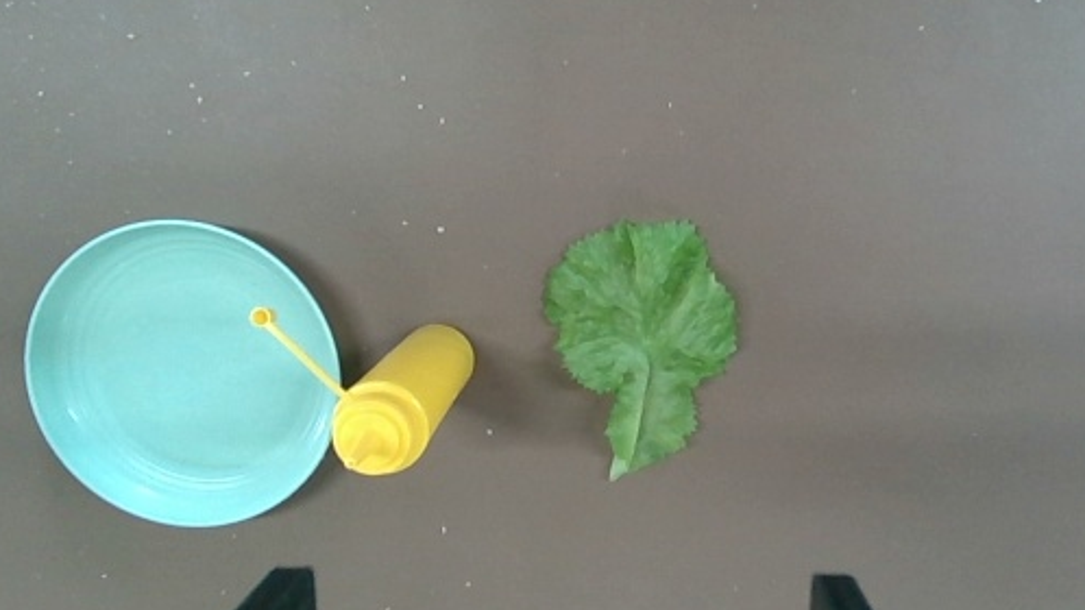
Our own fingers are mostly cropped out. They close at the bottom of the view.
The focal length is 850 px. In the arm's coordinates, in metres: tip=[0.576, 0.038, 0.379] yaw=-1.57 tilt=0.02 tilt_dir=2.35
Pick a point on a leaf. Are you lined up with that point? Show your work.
Leaf: at (637, 303)
Going straight down, the gripper lands at: (611, 306)
Error right in the picture ≈ 0.017 m
Error up in the picture ≈ 0.001 m
Picture right, in the arm's axes = (cos(yaw), sin(yaw)) = (cos(-1.57), sin(-1.57)) = (0.001, -1.000)
Picture up, in the arm's axes = (-sin(yaw), cos(yaw)) = (1.000, 0.001)
Move = error right * picture right + error up * picture up = 0.017 * (0.001, -1.000) + 0.001 * (1.000, 0.001) = (0.001, -0.017) m
Target = tip + move = (0.576, 0.038) + (0.001, -0.017) = (0.577, 0.021) m
Distance to move = sqrt(0.001^2 + (-0.017)^2) = 0.017 m
Lined up (within 0.02 m)? 0.017 < 0.02, so yes
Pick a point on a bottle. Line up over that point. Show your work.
Bottle: at (386, 419)
Going straight down, the gripper lands at: (611, 306)
Error right in the picture ≈ -0.103 m
Error up in the picture ≈ -0.031 m
Picture right, in the arm's axes = (cos(yaw), sin(yaw)) = (cos(-1.57), sin(-1.57)) = (0.001, -1.000)
Picture up, in the arm's axes = (-sin(yaw), cos(yaw)) = (1.000, 0.001)
Move = error right * picture right + error up * picture up = -0.103 * (0.001, -1.000) + (-0.031) * (1.000, 0.001) = (-0.031, 0.103) m
Target = tip + move = (0.576, 0.038) + (-0.031, 0.103) = (0.545, 0.141) m
Distance to move = sqrt((-0.031)^2 + 0.103^2) = 0.108 m
Lined up already (within 0.02 m)? 0.108 >= 0.02, so no
